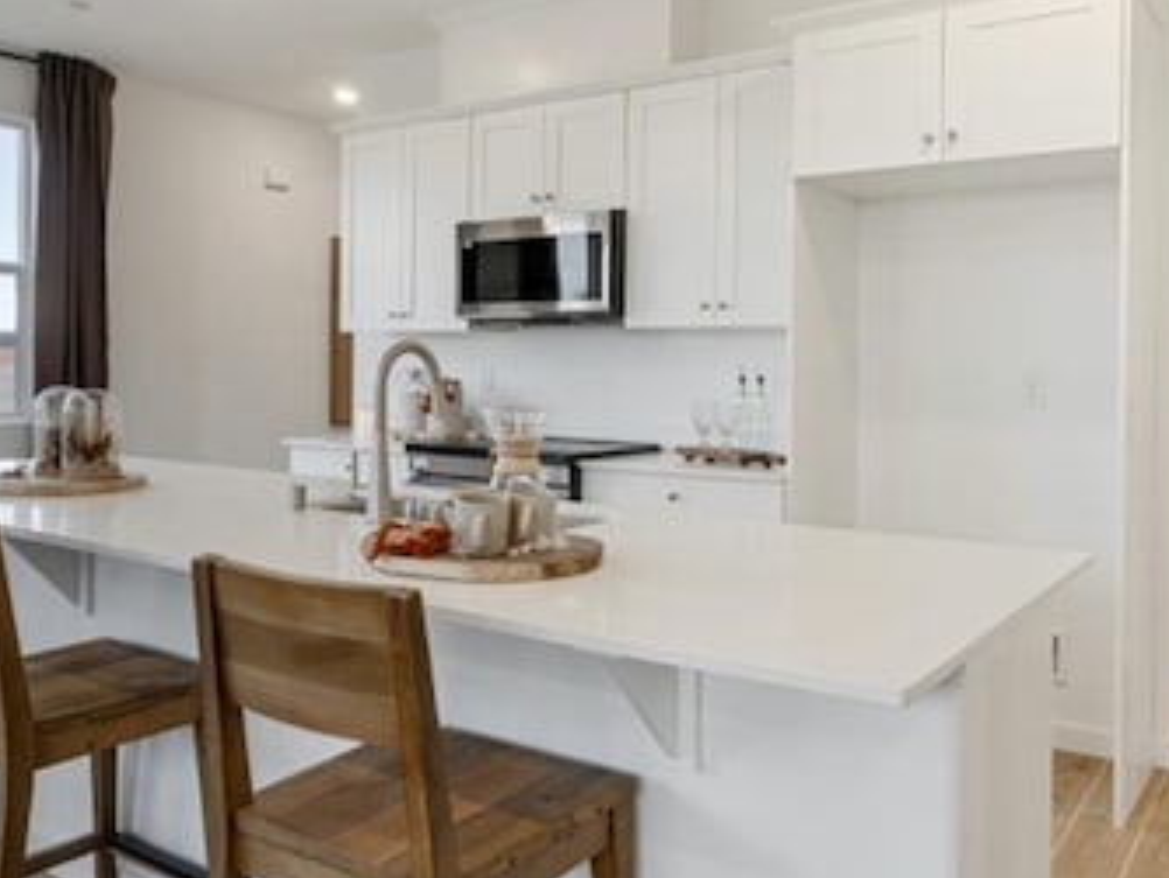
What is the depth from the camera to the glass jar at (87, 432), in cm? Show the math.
Edges: (89, 388), (90, 477)
True span across the view: about 22.4 cm
Span in the image = sqrt((90 - 89)^2 + (477 - 388)^2) = 89 px
Focal length: about 1160 px
Depth = focal length * true span / span in the image = 1160 * 22.4 / 89 = 292.0 cm
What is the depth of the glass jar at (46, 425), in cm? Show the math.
Edges: (52, 385), (44, 476)
True span across the view: about 23.2 cm
Span in the image = sqrt((52 - 44)^2 + (476 - 385)^2) = 91 px
Depth = focal length * true span / span in the image = 1160 * 23.2 / 91 = 295.7 cm
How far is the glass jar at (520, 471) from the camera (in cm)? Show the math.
Edges: (509, 409), (532, 549)
True span across the view: about 23.6 cm
Span in the image = sqrt((532 - 509)^2 + (549 - 409)^2) = 142 px
Depth = focal length * true span / span in the image = 1160 * 23.6 / 142 = 192.8 cm
